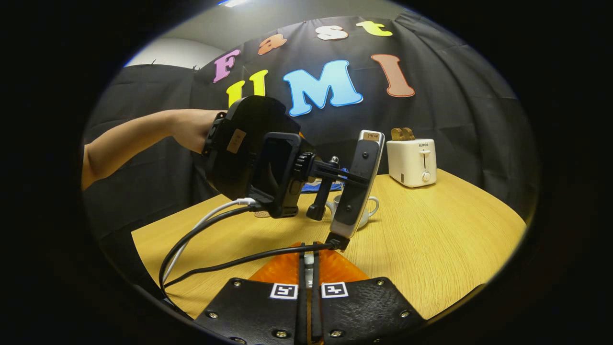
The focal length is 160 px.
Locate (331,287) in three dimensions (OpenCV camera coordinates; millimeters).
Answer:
(13, 69, 62)

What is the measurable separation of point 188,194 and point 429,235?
3.925ft

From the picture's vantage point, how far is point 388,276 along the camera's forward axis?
0.136m

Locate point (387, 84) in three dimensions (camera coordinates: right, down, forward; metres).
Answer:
(0.362, -0.477, 0.513)

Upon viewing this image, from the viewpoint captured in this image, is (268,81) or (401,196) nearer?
(401,196)

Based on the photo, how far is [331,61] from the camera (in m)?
0.538

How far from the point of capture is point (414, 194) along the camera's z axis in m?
0.358

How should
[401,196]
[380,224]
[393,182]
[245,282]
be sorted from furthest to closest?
1. [393,182]
2. [401,196]
3. [380,224]
4. [245,282]

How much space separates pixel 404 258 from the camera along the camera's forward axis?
0.157 meters

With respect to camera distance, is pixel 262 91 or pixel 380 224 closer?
pixel 380 224

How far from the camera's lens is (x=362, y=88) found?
21.54 inches

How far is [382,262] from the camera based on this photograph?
166 millimetres

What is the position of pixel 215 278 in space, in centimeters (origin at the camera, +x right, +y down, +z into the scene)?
(-14.8, 18.6, 15.7)

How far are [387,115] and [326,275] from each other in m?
0.692

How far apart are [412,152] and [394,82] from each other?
447mm

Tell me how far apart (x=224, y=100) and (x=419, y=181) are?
104.7 centimetres

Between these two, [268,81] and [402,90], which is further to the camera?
[268,81]

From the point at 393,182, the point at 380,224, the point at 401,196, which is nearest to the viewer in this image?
the point at 380,224

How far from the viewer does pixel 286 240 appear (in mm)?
277

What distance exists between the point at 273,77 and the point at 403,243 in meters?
0.900

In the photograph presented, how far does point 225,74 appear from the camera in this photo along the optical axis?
0.687 meters

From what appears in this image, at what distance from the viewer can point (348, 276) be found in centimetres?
7.7

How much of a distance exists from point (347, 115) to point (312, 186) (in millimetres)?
374
